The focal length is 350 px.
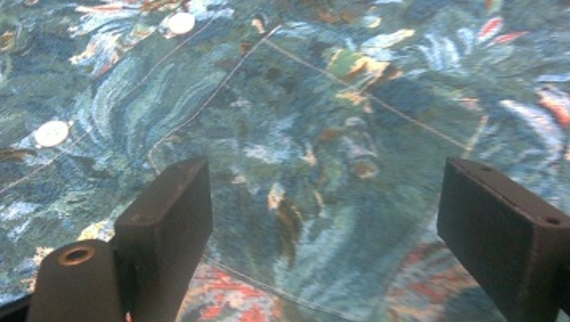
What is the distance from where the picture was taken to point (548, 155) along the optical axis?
12.2 cm

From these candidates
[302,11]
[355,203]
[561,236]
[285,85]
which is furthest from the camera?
[302,11]

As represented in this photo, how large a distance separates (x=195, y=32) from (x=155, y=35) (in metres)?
0.021

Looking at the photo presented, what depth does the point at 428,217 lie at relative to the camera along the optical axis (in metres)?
0.119

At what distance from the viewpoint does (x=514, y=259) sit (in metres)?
0.068

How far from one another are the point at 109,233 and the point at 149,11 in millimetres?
122

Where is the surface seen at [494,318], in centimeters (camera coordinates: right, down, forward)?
(5.8, 4.3, 9.4)

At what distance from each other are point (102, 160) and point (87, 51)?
0.069 meters

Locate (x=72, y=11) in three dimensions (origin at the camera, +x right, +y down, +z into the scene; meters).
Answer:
(-0.119, -0.084, 0.196)

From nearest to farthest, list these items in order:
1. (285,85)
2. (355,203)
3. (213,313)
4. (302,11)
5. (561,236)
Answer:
(561,236) → (213,313) → (355,203) → (285,85) → (302,11)

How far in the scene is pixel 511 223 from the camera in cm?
6.9

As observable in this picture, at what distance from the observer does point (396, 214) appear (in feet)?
0.408

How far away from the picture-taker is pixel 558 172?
12.0cm

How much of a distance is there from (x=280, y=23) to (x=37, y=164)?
125 mm

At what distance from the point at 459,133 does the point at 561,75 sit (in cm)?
5.5

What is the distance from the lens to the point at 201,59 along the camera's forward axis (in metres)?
0.164

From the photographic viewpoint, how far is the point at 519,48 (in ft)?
0.508

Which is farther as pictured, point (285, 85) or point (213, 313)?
point (285, 85)

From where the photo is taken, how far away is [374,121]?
139 mm

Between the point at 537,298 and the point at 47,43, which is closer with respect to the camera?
the point at 537,298

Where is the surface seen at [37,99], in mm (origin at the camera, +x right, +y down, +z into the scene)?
(-116, -29, 165)

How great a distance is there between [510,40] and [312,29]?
0.308ft

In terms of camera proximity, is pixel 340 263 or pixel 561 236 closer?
pixel 561 236
